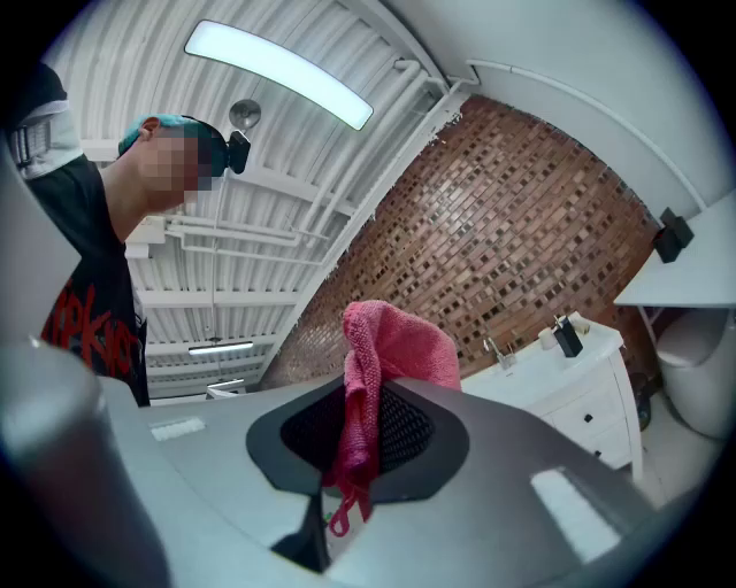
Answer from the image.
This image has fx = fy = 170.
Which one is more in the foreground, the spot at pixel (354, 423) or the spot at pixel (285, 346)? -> spot at pixel (354, 423)
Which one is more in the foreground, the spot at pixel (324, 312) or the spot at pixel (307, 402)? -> spot at pixel (307, 402)
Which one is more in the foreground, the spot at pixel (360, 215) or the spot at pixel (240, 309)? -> spot at pixel (360, 215)
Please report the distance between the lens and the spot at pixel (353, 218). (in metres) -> 1.75
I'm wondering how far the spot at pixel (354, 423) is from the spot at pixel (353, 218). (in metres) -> 1.85
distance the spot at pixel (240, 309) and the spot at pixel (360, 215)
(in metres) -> 2.54
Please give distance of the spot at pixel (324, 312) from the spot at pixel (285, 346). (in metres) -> 1.76
